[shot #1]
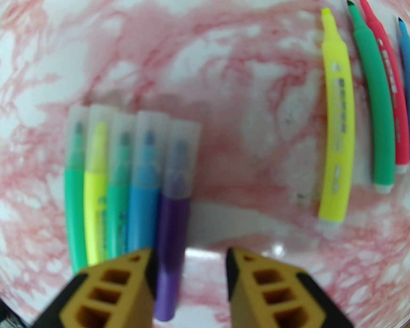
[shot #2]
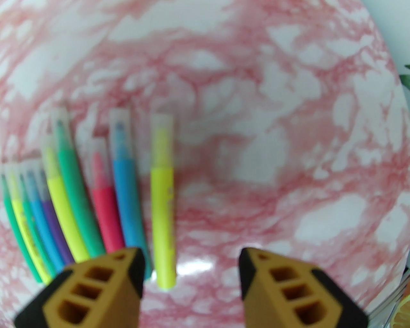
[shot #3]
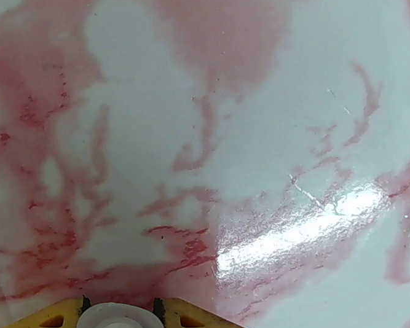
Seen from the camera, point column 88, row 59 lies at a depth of 76 millimeters.
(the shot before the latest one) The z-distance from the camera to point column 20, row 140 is 152 millimeters.
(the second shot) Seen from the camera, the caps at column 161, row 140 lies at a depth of 150 millimeters.
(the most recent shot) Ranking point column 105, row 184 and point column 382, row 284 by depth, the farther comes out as point column 382, row 284.
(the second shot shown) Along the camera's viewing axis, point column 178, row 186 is 149 millimeters out.
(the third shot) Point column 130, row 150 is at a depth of 83 millimeters.
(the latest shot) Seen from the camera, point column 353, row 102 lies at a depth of 92 millimeters.
